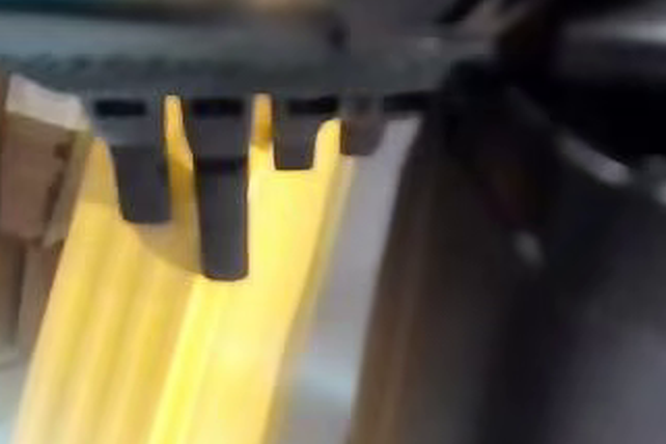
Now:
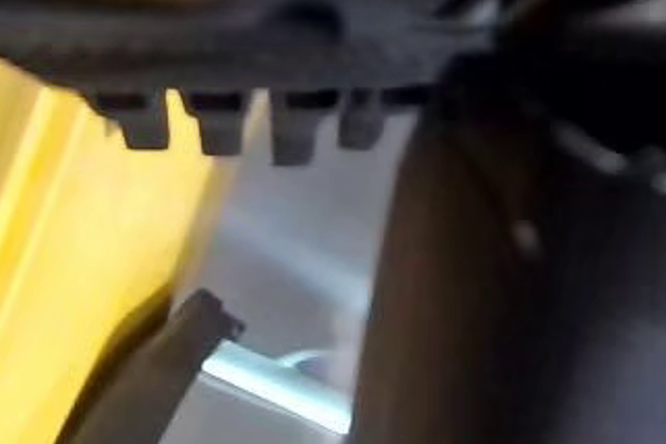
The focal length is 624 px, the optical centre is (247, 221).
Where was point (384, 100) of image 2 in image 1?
on the gripper
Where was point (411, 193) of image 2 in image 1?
on the gripper
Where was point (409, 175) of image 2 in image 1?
on the gripper
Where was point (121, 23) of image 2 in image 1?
on the gripper
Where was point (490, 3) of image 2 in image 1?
on the gripper
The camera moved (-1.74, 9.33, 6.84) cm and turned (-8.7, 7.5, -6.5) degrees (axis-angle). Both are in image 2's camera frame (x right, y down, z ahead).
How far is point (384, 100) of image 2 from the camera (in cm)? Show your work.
In image 1: it moves with the camera, so can't triangulate
Estimated depth ≈ 9.3 cm
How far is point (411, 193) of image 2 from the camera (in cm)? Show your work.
In image 1: it moves with the camera, so can't triangulate
Estimated depth ≈ 6.5 cm
